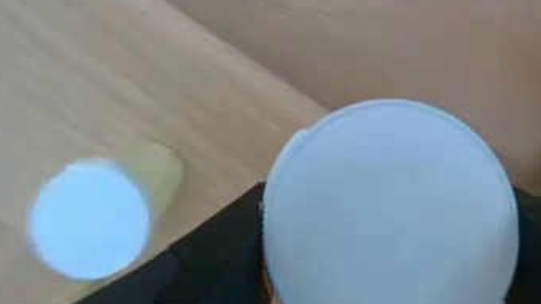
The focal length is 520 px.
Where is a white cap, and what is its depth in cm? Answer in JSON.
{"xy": [87, 217], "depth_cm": 11.9}
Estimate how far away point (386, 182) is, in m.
0.09
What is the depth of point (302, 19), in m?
0.23
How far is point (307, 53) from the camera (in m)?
0.23
